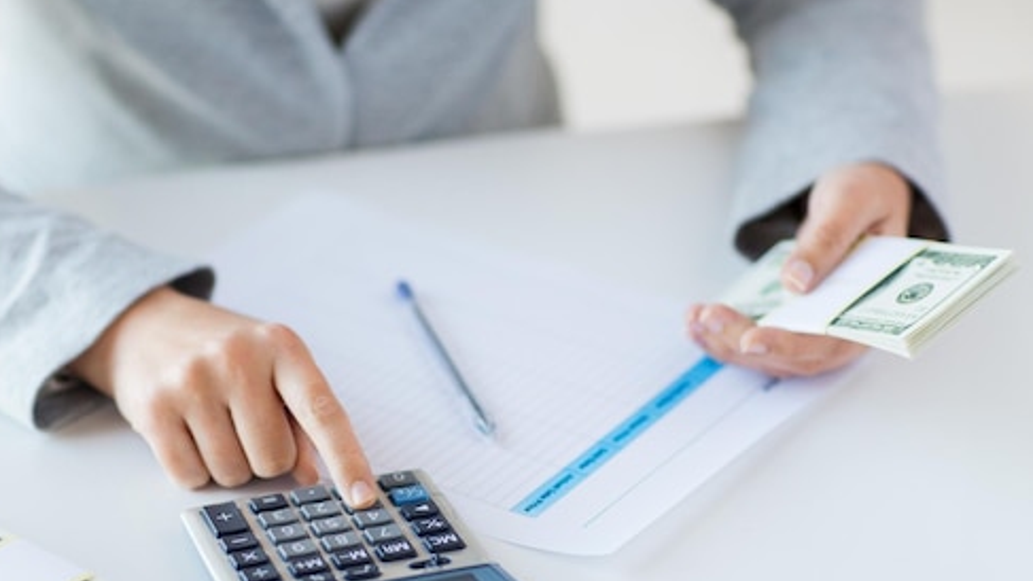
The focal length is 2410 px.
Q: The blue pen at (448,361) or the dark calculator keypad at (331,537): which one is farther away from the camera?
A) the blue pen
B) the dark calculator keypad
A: A) the blue pen
